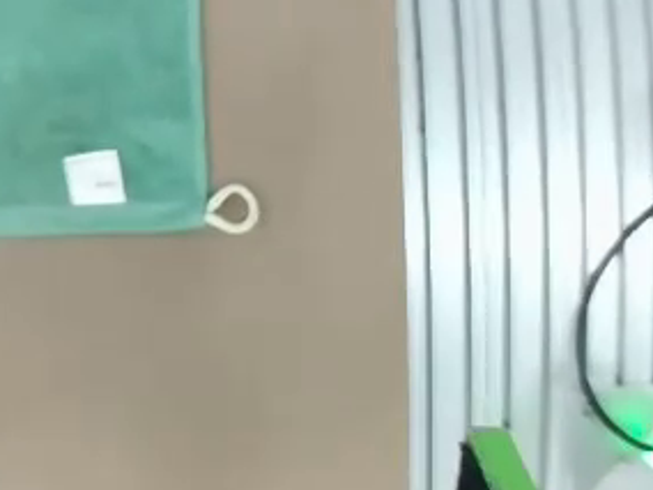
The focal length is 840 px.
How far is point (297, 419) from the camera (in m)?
0.484
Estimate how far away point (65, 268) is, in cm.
50.3
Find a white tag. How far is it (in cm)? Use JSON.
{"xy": [93, 175], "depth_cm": 49.6}
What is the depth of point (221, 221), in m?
0.479
